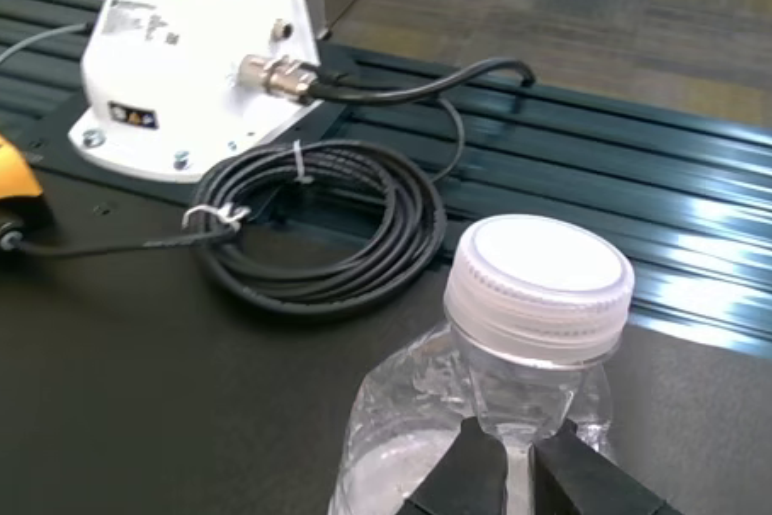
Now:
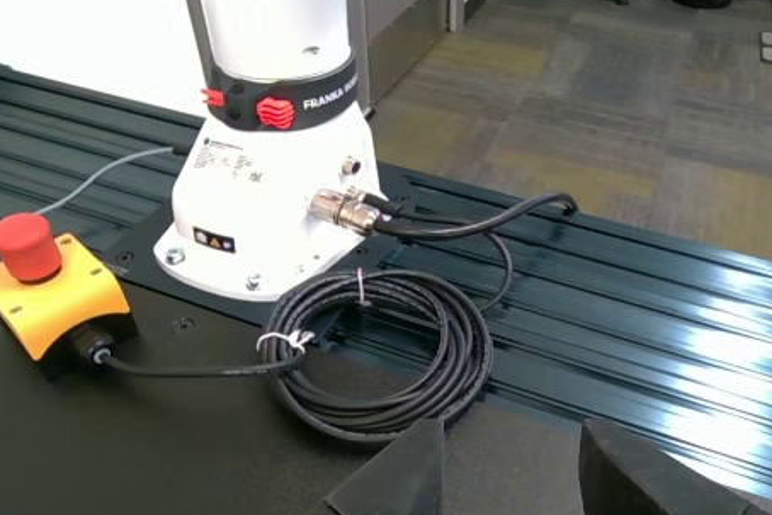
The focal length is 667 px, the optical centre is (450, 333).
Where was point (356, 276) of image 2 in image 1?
[292, 148]
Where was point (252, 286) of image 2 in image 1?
[180, 165]
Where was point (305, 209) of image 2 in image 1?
[232, 78]
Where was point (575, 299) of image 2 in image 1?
[534, 169]
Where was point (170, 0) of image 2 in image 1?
out of view
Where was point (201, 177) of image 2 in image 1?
[111, 44]
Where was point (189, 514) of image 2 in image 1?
[115, 398]
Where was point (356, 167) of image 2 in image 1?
[287, 31]
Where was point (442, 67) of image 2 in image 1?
out of view
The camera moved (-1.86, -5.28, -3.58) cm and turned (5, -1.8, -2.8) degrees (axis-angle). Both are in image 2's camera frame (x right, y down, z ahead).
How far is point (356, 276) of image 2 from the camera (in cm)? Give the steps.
Same point in image 1: (292, 148)
Lens distortion: small
With the camera's turn undone = (292, 148) rotated by (-5, 1.8, 2.8) degrees = (325, 204)
Disparity in y = 204 − 276 = -72 px
Pixels from centre = 204 − 333 = -129 px
Depth = (focal length × move down − pixels from centre × move ahead) ÷ disparity = (667 × (-5.28) − (-129) × (-3.58)) ÷ (-72) = (-3521.76 − 461.82) ÷ (-72) = -3983.58 ÷ (-72) = 55.3 cm
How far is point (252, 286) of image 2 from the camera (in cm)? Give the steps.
Same point in image 1: (180, 165)
Lens distortion: small
With the camera's turn undone = (180, 165) rotated by (-5, 1.8, 2.8) degrees = (216, 215)
Disparity in y = 215 − 286 = -71 px
Pixels from centre = 215 − 333 = -118 px
Depth = (focal length × move down − pixels from centre × move ahead) ÷ disparity = (667 × (-5.28) − (-118) × (-3.58)) ÷ (-71) = (-3521.76 − 422.44) ÷ (-71) = -3944.2 ÷ (-71) = 55.6 cm
